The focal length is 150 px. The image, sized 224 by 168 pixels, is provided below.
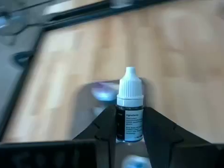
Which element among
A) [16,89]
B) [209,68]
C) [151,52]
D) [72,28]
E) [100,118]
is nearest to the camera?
[100,118]

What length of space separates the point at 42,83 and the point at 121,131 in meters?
0.423

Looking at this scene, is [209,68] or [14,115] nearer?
[209,68]

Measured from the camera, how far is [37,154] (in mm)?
36

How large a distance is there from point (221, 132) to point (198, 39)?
0.233 m

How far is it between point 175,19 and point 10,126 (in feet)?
1.788

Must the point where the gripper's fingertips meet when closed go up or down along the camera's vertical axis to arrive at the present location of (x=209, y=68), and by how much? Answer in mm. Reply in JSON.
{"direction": "up", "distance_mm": 54}

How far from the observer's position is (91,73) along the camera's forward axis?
1.380 ft

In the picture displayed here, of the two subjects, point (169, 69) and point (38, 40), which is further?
point (38, 40)

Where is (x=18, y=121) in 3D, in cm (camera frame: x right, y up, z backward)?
(-24.8, -10.0, -40.8)

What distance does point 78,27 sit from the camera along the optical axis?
55.9 cm

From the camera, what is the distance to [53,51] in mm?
529

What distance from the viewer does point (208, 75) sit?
1.037ft

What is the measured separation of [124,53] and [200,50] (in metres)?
0.190

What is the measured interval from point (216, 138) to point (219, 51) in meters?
0.202

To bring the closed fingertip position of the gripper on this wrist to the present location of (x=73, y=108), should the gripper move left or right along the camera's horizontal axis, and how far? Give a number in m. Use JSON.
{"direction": "left", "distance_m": 0.109}

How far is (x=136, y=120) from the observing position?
95mm

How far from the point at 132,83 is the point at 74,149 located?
0.067m

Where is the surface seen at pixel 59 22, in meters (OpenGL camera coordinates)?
(-0.205, 0.239, -0.593)

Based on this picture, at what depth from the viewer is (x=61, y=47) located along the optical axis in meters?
0.527

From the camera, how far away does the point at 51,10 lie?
0.645 m

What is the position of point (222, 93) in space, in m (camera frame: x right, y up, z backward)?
(0.219, -0.018, -0.289)

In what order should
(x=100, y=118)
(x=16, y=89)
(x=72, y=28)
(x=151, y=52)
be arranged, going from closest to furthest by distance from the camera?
(x=100, y=118)
(x=151, y=52)
(x=16, y=89)
(x=72, y=28)

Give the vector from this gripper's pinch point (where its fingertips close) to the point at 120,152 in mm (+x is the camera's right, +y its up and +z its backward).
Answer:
(1, -112, -179)

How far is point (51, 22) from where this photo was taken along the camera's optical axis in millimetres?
605

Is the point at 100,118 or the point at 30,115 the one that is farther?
the point at 30,115

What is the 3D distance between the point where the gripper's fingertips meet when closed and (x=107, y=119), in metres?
0.034
